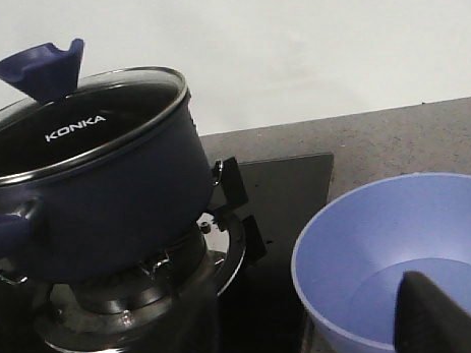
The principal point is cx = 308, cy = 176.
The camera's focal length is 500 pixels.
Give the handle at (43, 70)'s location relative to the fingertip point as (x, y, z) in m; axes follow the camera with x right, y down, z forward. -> -0.180, -0.104, 0.223
